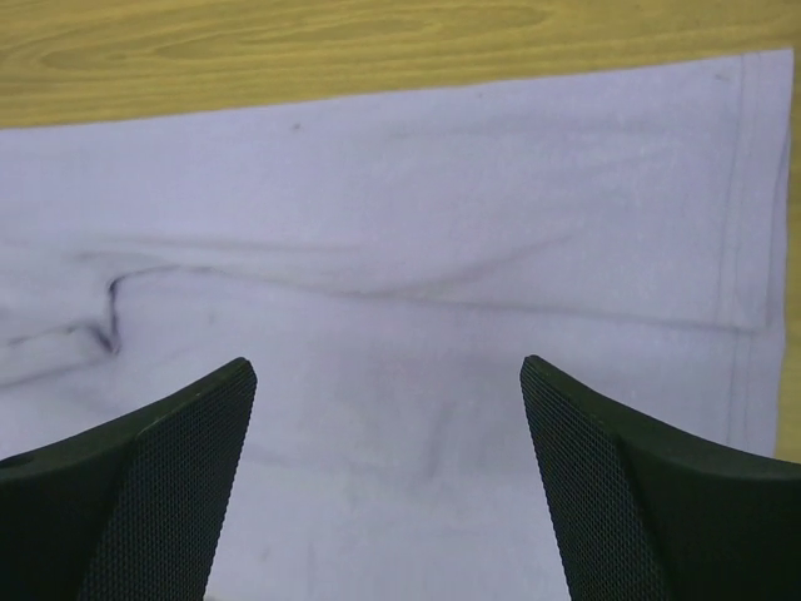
In this picture, how far from the camera is the cloth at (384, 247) in centimetres? Just the number.
29.3
Could you work out how far sideways the hand needs to shift to line up with the cloth in centimetres? Just the number. Use signs: + is right.
-0.5
